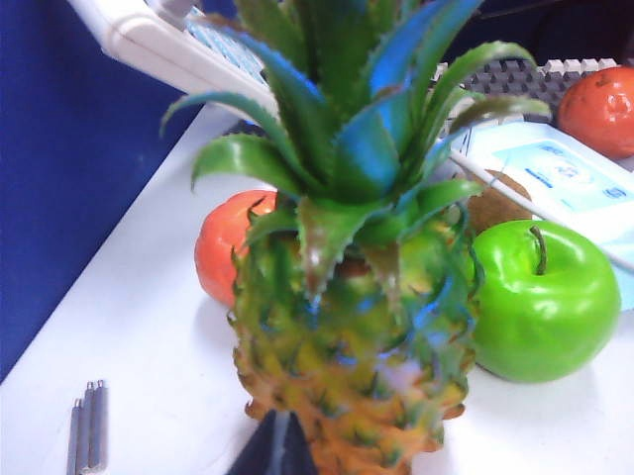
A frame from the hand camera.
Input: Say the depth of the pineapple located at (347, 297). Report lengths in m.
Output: Close to 0.131 m.
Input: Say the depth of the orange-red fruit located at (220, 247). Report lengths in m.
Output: Close to 0.247 m.
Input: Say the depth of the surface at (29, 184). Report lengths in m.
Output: Close to 0.270 m.
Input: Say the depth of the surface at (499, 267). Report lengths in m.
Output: Close to 0.216 m.
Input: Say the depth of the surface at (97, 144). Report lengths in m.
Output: Close to 0.340 m.
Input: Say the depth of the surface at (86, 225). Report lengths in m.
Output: Close to 0.330 m.
